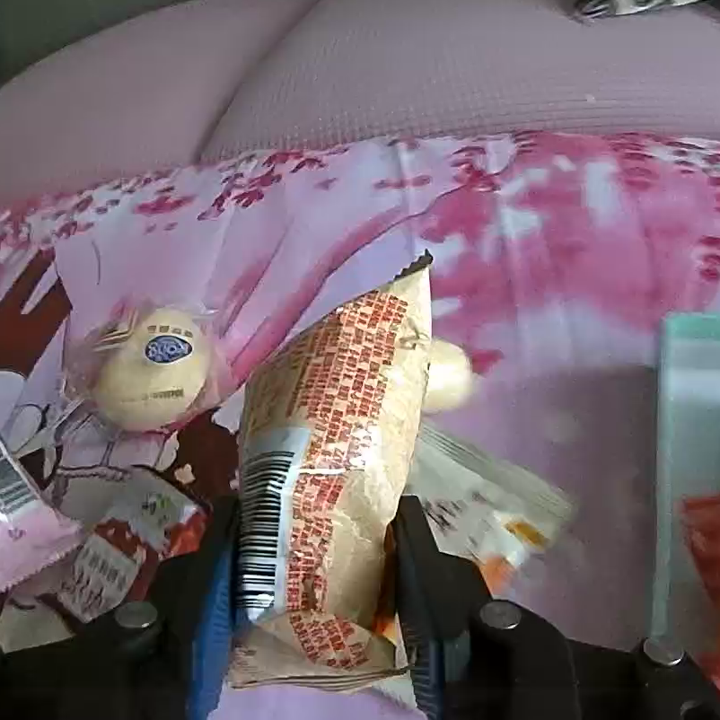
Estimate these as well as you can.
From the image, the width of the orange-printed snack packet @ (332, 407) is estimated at 34 millimeters.
